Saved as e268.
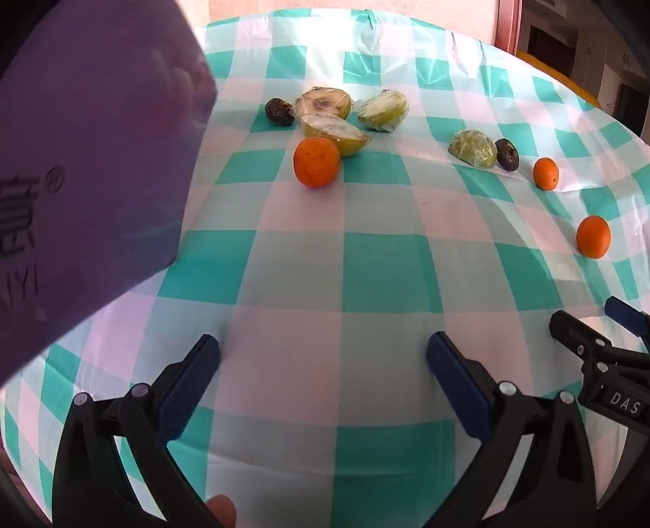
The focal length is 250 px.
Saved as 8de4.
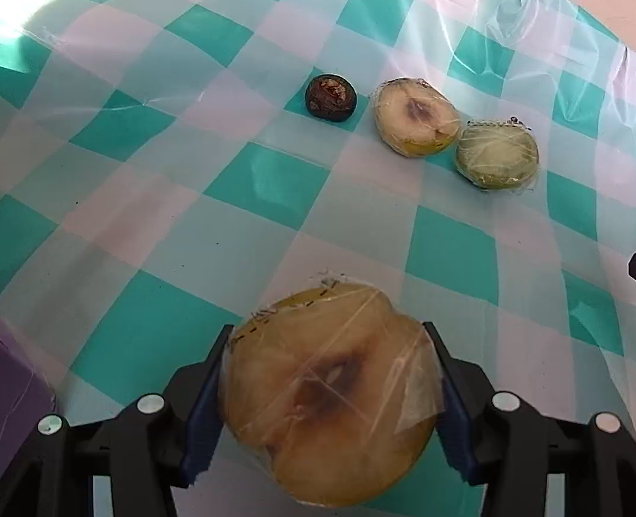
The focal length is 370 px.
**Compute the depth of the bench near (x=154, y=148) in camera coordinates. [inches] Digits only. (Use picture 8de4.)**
8.0

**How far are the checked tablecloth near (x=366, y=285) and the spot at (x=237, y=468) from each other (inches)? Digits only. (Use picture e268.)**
4.5

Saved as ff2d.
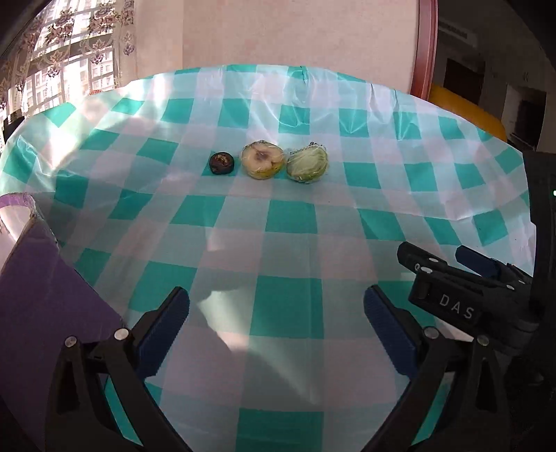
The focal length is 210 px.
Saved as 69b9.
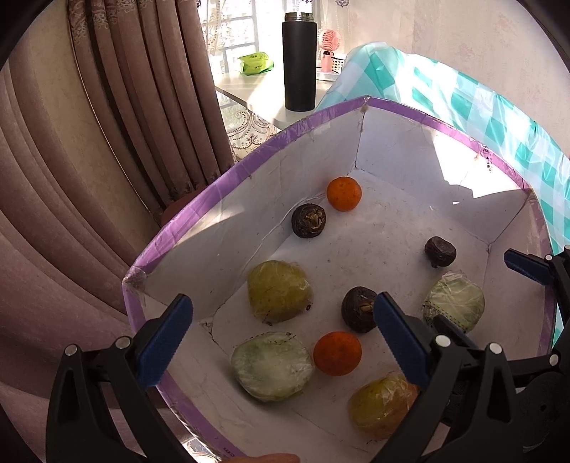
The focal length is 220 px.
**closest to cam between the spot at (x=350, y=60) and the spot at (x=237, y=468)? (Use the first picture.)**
spot at (x=237, y=468)

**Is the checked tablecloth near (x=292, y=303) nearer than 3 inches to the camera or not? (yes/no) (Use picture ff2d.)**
No

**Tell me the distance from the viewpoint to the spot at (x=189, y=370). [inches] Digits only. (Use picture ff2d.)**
4.7

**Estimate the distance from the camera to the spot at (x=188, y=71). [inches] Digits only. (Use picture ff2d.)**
12.0

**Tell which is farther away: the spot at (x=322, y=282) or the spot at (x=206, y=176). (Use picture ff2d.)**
spot at (x=206, y=176)

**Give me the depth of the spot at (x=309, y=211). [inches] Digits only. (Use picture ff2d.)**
10.0

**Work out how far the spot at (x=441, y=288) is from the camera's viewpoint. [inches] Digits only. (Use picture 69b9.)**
6.3

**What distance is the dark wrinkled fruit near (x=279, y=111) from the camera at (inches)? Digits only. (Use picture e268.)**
9.8

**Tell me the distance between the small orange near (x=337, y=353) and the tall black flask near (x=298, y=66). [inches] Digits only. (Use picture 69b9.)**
17.3

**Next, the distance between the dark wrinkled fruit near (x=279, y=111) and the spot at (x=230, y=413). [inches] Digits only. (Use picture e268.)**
11.5

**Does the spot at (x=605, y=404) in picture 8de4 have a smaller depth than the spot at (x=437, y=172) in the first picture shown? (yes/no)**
Yes

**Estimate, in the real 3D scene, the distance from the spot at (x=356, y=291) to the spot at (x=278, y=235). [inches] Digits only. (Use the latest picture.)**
3.8

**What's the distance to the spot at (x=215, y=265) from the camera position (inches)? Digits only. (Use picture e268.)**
5.6

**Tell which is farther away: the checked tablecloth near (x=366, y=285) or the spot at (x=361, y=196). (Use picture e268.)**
spot at (x=361, y=196)

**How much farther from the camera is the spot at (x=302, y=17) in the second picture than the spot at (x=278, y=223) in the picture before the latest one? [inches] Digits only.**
1.4

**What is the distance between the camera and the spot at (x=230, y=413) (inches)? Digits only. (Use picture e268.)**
3.7

